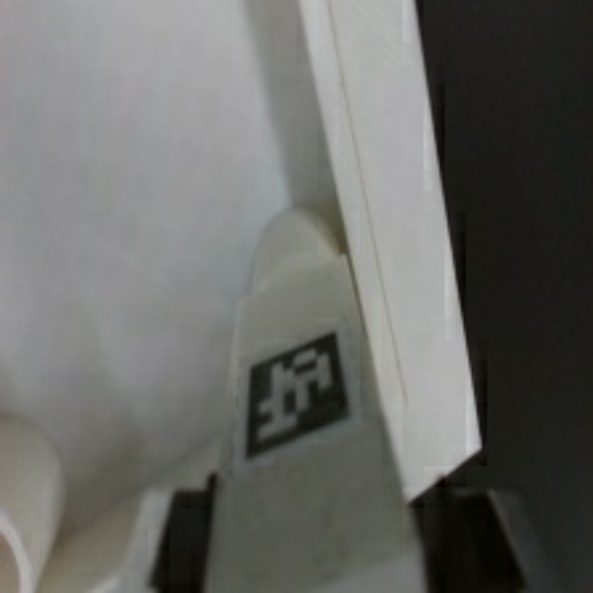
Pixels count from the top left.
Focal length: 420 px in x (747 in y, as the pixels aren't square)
Query: Between the point at (554, 276) and the point at (350, 75), how far is it (millimeters)? Roughly is fine. Format: JSON
Result: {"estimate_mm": 100}
Query: depth check: the point at (268, 544) vs the point at (350, 75), which is farther
Format: JSON
Result: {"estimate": "point at (350, 75)"}
Query: What's the z-distance of the point at (522, 493) from the camera (millimeters)? Roughly is fine. Format: JSON
Result: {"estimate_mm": 179}
Query: Would the point at (223, 152) be farther from the viewpoint than the point at (416, 48)? Format: JSON
Result: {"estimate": true}
Query: How far does the camera sit from the point at (202, 300) (millimeters)? Roughly is fine. Format: JSON
Result: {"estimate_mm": 150}
Query: How far off is the point at (554, 276) from whoever took this picture (millimeters)? Roughly is fine. Format: JSON
Result: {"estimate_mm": 159}
